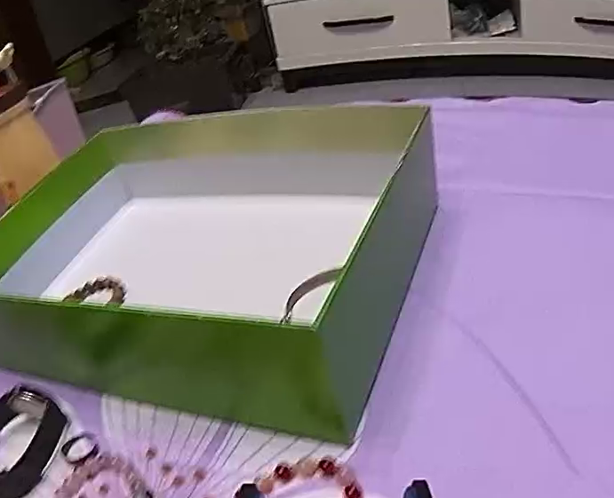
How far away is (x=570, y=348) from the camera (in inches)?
9.77

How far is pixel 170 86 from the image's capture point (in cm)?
182.4

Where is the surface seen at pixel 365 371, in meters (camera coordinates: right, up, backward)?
(0.026, -0.055, -0.241)

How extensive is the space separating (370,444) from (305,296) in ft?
0.356

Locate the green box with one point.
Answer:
(168, 361)

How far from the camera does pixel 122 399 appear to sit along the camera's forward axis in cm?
28.2

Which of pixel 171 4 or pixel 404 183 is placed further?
pixel 171 4

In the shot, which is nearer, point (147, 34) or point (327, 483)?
point (327, 483)

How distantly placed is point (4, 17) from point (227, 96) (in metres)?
1.479

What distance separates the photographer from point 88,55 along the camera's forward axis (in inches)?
124.97

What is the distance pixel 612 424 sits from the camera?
0.207 m

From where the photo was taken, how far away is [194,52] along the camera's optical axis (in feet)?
6.324

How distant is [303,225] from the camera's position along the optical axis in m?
0.379

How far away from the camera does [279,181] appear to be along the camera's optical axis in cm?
41.1

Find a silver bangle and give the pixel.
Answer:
(310,295)

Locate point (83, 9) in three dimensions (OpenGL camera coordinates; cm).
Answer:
(-142.0, 160.1, -308.0)

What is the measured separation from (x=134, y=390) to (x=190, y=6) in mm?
1917

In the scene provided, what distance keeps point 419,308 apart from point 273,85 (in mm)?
1872

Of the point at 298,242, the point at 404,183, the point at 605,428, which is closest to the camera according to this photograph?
the point at 605,428

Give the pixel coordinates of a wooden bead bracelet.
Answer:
[97,287]
